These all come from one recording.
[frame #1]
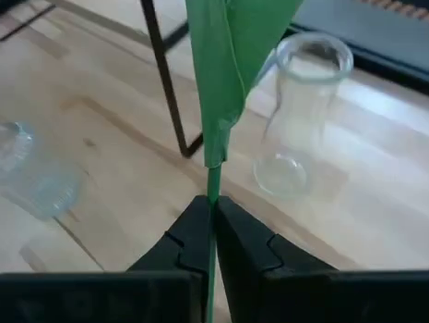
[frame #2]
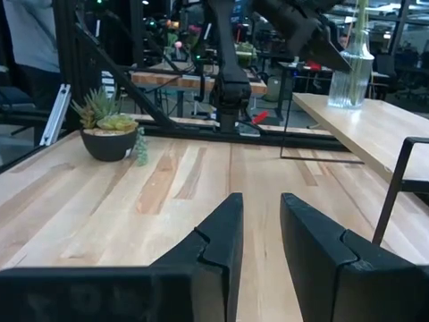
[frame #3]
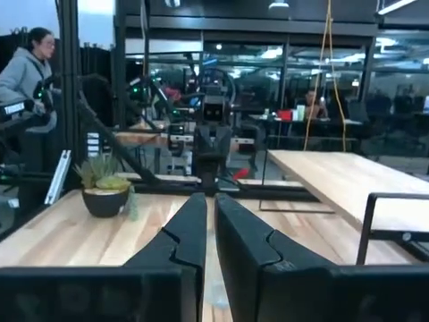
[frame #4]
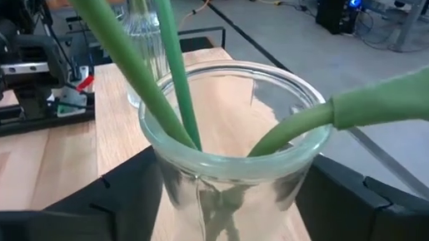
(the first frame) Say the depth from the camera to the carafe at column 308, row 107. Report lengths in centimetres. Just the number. 21.6
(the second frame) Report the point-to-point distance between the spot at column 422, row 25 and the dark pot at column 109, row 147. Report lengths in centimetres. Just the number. 485.6
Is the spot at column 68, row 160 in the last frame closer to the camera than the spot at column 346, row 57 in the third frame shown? yes
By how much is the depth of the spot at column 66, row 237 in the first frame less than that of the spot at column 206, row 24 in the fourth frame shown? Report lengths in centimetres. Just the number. 286.8
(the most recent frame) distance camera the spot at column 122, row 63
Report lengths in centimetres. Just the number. 6.1
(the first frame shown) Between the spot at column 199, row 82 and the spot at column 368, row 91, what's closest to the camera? spot at column 199, row 82
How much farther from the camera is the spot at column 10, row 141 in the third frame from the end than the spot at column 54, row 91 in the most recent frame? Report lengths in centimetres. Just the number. 194.5
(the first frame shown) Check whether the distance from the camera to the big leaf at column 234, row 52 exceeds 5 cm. yes
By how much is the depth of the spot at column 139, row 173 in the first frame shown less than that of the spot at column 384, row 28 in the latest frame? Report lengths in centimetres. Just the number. 259.5
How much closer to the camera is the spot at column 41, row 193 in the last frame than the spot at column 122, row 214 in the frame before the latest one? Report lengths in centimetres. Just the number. 24.0
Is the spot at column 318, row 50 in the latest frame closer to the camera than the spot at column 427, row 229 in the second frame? no
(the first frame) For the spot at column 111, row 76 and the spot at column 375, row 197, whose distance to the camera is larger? spot at column 111, row 76
